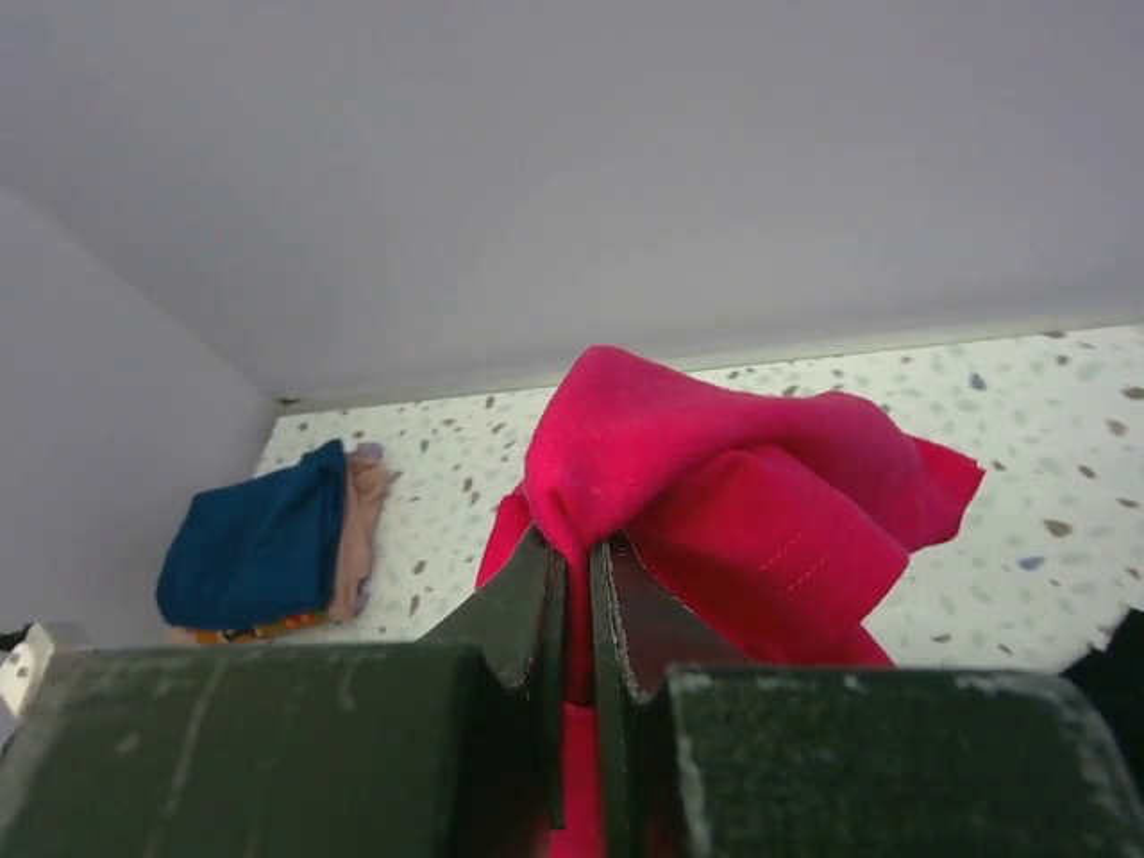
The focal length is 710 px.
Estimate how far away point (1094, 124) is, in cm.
52.9
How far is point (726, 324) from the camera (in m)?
0.784
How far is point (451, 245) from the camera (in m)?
0.749
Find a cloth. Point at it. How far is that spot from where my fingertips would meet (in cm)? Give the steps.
Where the fingertips would meet: pixel (579, 524), depth ≈ 14.9 cm
Cloth: pixel (252, 558), depth ≈ 79.9 cm
Ahead = object depth - fingertip depth = 79.9 - 14.9 = 65.0 cm
Right of the fingertips ≈ -38.0 cm
Down from the fingertips ≈ 11.8 cm
Straight-line distance = √(ahead² + right² + down²) = √(65.0² + (-38.0)² + 11.8²) = 76.2 cm
